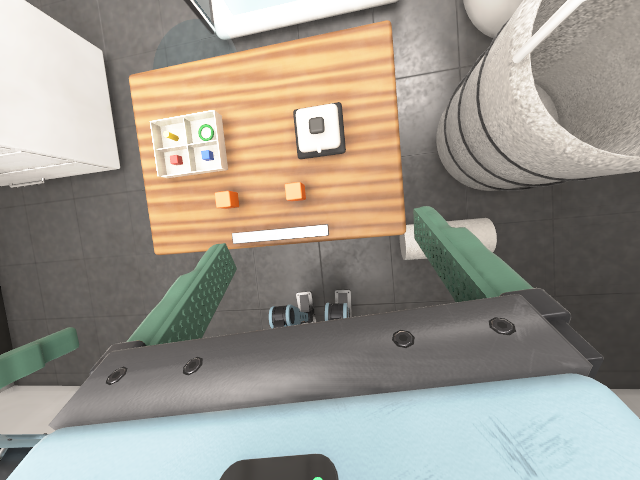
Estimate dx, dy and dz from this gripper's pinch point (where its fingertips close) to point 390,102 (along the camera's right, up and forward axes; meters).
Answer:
(0.166, 0.322, 0.443)

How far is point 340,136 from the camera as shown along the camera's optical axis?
0.604 m

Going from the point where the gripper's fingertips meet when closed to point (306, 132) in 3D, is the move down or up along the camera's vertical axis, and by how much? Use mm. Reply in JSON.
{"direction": "up", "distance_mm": 250}

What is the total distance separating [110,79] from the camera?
1564 millimetres

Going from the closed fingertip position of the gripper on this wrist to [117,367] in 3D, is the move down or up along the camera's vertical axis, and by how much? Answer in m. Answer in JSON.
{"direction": "down", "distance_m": 0.033}

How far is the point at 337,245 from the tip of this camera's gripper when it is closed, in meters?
1.301

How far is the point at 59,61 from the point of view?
1.281 meters

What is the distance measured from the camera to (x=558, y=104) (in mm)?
1195

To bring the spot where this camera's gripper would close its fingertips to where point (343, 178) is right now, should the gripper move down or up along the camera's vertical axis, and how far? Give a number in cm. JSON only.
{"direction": "up", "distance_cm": 15.2}

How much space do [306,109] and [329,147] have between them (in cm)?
10.1

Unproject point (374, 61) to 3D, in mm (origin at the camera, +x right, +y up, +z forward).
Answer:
(127, 416, 592)

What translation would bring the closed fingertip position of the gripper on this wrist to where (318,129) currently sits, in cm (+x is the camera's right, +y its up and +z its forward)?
(-0.3, 24.8, 41.8)

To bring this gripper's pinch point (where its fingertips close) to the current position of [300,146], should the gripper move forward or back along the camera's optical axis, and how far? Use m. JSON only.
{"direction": "forward", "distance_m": 0.445}

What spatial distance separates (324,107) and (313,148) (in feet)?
0.305

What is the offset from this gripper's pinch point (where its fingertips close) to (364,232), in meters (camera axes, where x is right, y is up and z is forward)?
(0.111, 0.019, 0.478)

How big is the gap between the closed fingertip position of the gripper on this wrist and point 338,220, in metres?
0.490

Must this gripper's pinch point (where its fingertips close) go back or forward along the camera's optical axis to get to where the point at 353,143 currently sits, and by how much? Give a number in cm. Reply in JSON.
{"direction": "forward", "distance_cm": 46.3}

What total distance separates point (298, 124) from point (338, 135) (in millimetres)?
98

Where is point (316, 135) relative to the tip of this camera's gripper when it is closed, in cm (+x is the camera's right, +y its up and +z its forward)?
(-0.8, 24.2, 43.5)

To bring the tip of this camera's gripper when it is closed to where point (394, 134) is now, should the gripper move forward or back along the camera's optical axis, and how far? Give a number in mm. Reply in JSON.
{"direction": "forward", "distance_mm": 448}
